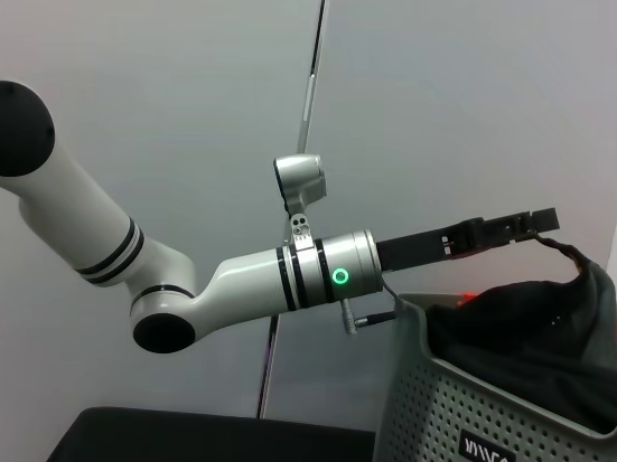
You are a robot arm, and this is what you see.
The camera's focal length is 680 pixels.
As far as I can tell, the towel near 523,329 is 586 mm from the camera.
The depth of the storage box near 535,439 is 496 mm.
In this image, the depth of the surface at 325,224 is roughly 769 mm.
The camera's distance to the surface at 95,405 comes out to 758 mm.
The camera depth at the surface at 531,20 is 769 mm.
The segment joining the surface at 95,405 and the surface at 436,223 has a length of 434 mm.
A string stretched from the surface at 197,269 to the storage box near 535,439 would measure 406 mm.
